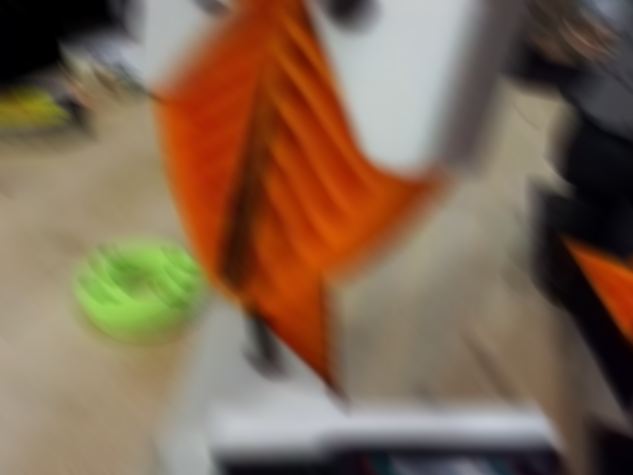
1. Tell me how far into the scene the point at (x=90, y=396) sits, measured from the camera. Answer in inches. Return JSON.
{"result_in": 12.3}
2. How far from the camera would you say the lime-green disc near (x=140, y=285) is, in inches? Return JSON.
{"result_in": 15.5}
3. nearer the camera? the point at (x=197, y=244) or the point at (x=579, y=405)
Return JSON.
{"result": "point at (x=197, y=244)"}
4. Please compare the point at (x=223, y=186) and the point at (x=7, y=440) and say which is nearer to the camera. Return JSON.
{"result": "point at (x=223, y=186)"}
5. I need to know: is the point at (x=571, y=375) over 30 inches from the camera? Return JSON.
{"result": false}
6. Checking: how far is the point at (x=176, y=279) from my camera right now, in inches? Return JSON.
{"result_in": 15.0}
